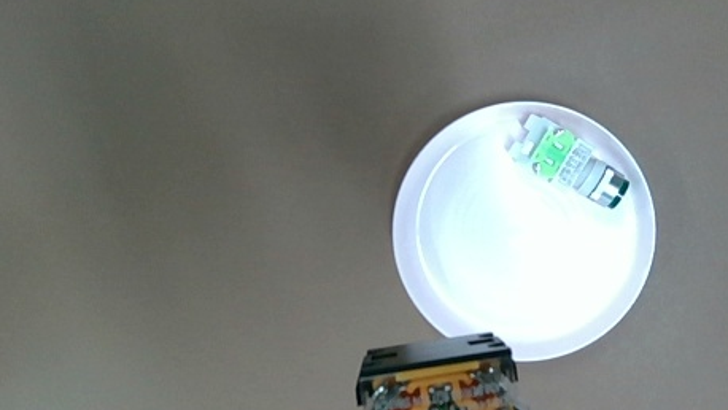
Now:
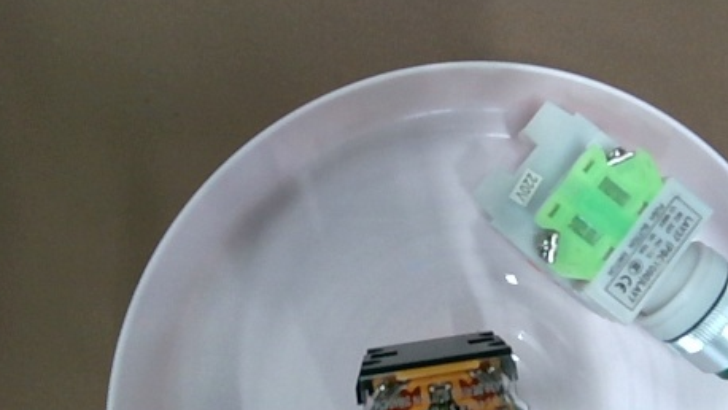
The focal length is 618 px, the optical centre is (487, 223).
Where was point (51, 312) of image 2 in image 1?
[360, 215]
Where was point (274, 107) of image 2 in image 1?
[428, 127]
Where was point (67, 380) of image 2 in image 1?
[370, 239]
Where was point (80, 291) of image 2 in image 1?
[369, 206]
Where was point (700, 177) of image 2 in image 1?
[595, 133]
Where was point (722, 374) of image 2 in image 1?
[609, 207]
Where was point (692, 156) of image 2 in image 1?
[590, 126]
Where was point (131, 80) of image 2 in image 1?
[374, 125]
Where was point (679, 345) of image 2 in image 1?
[591, 198]
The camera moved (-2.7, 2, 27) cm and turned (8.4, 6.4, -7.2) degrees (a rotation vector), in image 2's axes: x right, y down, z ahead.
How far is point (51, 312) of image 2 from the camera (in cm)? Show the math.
Same point in image 1: (360, 215)
Lens distortion: small
Without the rotation = (360, 215) rotated by (-8.4, -6.4, 7.2) degrees = (281, 286)
Shift in x = 281 − 51 = 230 px
Pixels from centre = 281 − 487 = -206 px
Depth = (focal length × move right − pixels from centre × move ahead) ÷ shift = (618 × (-2.7) − (-206) × 27) ÷ 230 = (-1668.6 − (-5562)) ÷ 230 = 3893.4 ÷ 230 = 16.9 cm
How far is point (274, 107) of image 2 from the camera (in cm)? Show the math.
Same point in image 1: (428, 127)
Lens distortion: small
Without the rotation = (428, 127) rotated by (-8.4, -6.4, 7.2) degrees = (366, 206)
Shift in y = 206 − 107 = 99 px
Pixels from centre = 206 − 223 = -17 px
Depth = (focal length × move down − pixels from centre × move ahead) ÷ shift = (618 × 2 − (-17) × 27) ÷ 99 = (1236 − (-459)) ÷ 99 = 1695 ÷ 99 = 17.1 cm
